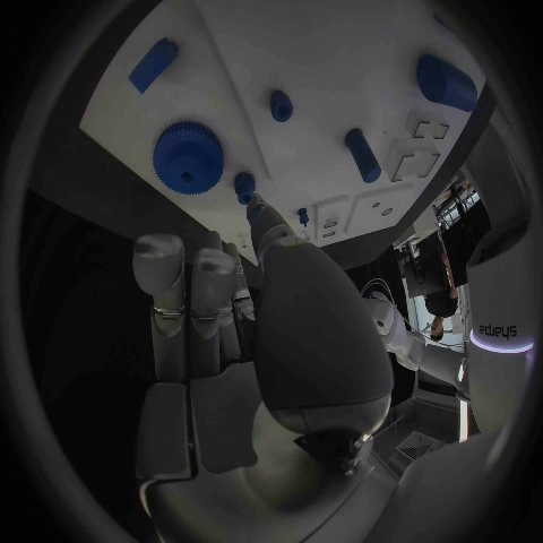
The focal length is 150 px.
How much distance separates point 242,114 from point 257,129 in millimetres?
17

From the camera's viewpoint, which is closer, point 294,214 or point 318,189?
point 318,189

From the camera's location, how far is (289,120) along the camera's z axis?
3.49 inches

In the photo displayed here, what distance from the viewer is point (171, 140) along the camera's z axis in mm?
83

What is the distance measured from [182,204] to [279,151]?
121mm

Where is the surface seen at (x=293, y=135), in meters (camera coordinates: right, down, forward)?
(0.020, -0.085, 0.100)

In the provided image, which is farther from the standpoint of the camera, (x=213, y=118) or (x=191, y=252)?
(x=191, y=252)

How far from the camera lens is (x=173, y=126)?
8.2cm

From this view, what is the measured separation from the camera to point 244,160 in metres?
0.129

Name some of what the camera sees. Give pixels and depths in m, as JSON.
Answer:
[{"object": "small blue peg", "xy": [244, 184], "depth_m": 0.139}, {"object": "blue gear", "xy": [189, 156], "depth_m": 0.092}]

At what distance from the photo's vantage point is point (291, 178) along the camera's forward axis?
0.472 feet

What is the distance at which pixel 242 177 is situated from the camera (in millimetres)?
140

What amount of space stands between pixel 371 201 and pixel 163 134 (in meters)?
0.271

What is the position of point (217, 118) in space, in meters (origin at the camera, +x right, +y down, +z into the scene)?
(-0.038, -0.092, 0.089)

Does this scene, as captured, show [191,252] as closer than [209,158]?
No

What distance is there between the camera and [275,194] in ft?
0.581

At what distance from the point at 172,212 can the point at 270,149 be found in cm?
14.0

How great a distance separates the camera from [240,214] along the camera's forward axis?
201mm
